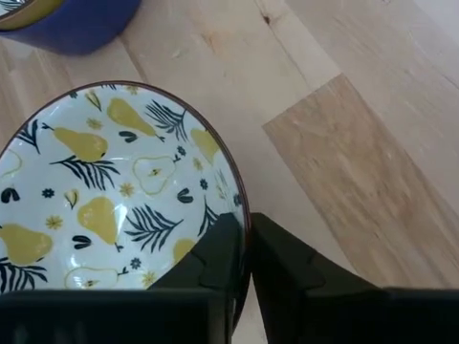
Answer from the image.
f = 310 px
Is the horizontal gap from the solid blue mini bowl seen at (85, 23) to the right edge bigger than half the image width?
Yes
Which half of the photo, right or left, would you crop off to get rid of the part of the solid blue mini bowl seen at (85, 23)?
Left
